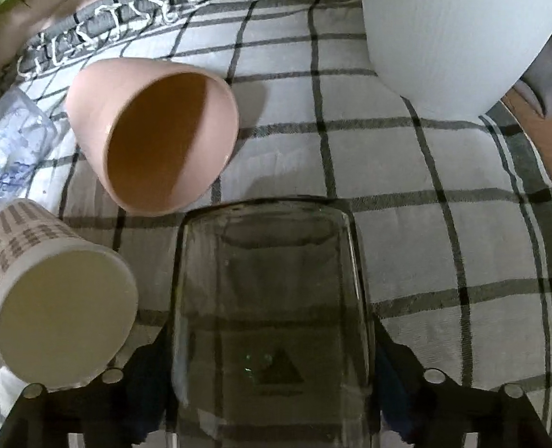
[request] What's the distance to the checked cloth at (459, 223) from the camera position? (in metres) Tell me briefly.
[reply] About 0.132m from the camera.
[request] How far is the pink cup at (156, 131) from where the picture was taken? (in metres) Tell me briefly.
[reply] Around 0.152m.
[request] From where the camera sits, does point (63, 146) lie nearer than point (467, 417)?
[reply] nope
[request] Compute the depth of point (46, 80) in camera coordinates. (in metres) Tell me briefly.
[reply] About 0.256m from the camera.
